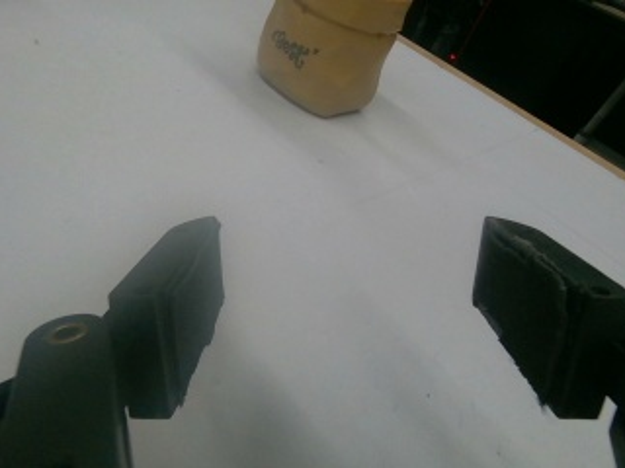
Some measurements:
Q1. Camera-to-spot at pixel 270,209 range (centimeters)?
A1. About 19.4 centimeters.

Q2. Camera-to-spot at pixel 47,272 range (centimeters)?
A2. About 13.8 centimeters.

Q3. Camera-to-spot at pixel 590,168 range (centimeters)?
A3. About 36.2 centimeters.

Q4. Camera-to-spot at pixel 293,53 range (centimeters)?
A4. About 25.8 centimeters.

